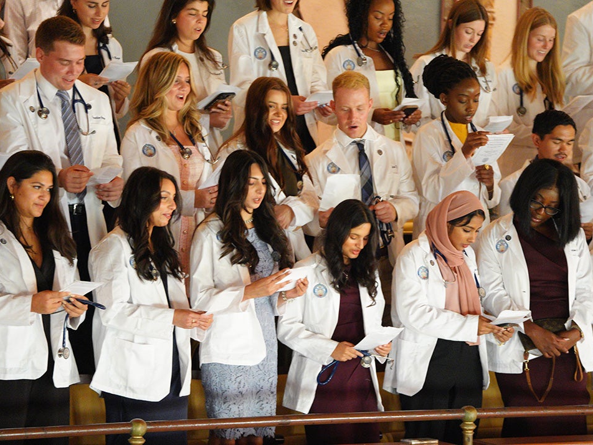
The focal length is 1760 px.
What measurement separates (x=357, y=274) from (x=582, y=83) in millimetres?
4292

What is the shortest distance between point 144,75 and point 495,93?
140 inches

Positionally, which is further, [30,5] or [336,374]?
[30,5]

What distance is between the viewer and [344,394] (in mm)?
8134

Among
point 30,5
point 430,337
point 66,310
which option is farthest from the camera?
point 30,5

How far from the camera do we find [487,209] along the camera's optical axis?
10309mm

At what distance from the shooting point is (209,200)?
854 centimetres

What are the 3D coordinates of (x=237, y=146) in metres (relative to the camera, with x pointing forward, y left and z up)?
(9.18, 0.31, 0.39)

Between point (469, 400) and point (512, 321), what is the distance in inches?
17.6

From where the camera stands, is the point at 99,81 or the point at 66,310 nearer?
the point at 66,310

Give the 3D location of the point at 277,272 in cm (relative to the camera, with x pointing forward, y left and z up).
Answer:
(801, 9, -23)

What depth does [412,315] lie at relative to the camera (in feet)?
27.2

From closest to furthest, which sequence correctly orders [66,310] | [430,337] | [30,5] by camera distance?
[66,310] < [430,337] < [30,5]

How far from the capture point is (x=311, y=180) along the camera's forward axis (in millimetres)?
9657

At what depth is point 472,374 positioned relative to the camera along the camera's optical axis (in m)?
8.50

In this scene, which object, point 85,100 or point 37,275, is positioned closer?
point 37,275

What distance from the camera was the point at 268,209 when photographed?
8179mm

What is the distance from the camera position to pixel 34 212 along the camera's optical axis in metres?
7.33

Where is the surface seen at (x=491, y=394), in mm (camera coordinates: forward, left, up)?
(9574, -1061, -933)

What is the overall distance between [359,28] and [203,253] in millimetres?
3714

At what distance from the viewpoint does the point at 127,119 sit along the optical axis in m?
13.4

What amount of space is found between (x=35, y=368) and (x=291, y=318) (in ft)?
4.85

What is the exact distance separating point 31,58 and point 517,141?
4.13 m
